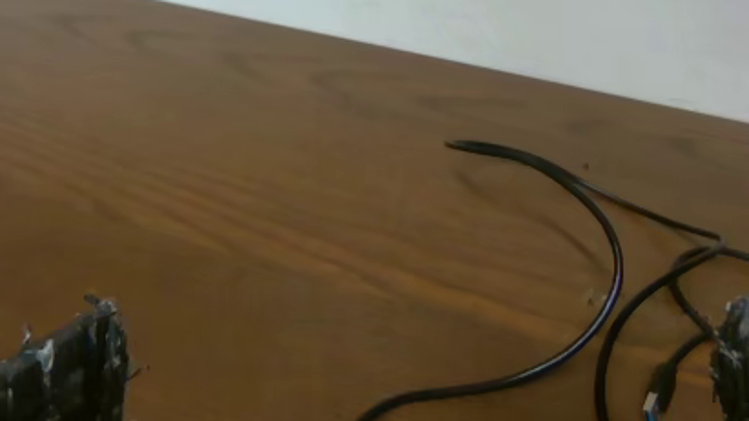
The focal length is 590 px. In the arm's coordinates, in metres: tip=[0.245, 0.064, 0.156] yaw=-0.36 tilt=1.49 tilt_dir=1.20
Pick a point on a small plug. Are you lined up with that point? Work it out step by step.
Small plug: at (662, 383)
Spot straight below the gripper: below the image
Error right in the image ≈ 0.143 m
Error up in the image ≈ 0.135 m
Image right, in the arm's axes = (cos(yaw), sin(yaw)) = (cos(-0.36), sin(-0.36)) = (0.936, -0.352)
Image up, in the arm's axes = (-sin(yaw), cos(yaw)) = (0.352, 0.936)
Move = error right × image right + error up × image up = 0.143 × (0.936, -0.352) + 0.135 × (0.352, 0.936) = (0.181, 0.076) m
Goal = tip + move = (0.245, 0.064) + (0.181, 0.076) = (0.426, 0.140) m
Distance to move = √(0.181² + 0.076²) = 0.196 m
Lined up (within 0.02 m)? 0.196 ≥ 0.02, so no
